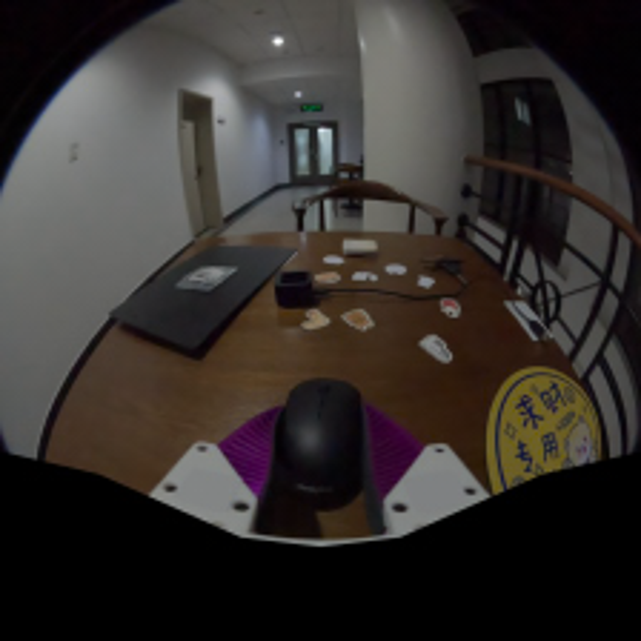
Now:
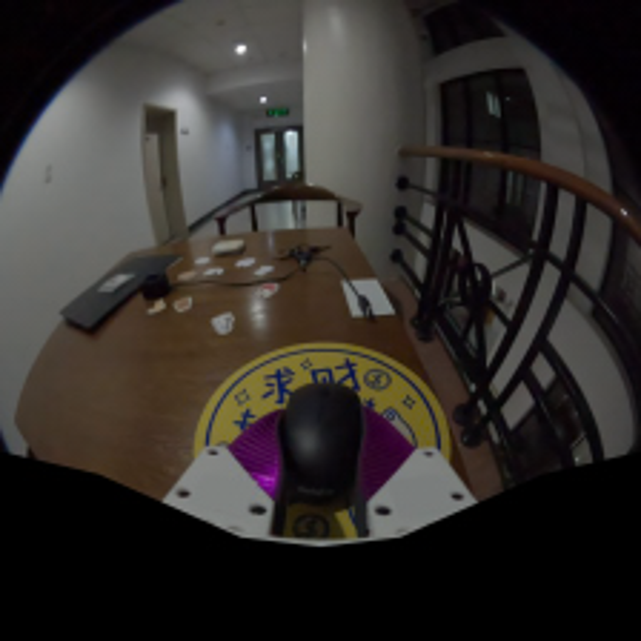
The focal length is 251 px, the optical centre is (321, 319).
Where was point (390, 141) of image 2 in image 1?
[457, 148]
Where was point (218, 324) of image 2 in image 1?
[434, 350]
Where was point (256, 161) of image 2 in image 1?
[289, 156]
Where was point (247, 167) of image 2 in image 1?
[280, 161]
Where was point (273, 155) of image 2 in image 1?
[307, 151]
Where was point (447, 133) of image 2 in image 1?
[481, 137]
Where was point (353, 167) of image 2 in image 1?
[421, 170]
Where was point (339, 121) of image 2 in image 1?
[406, 122]
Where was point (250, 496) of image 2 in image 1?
on the gripper
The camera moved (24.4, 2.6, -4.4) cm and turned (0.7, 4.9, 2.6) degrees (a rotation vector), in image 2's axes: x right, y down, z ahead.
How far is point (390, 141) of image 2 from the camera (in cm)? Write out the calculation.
Same point in image 1: (457, 148)
Lens distortion: too large to triangulate
Depth: about 111.9 cm
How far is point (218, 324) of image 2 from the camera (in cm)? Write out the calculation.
Same point in image 1: (434, 350)
Lens distortion: too large to triangulate
Depth: about 31.7 cm
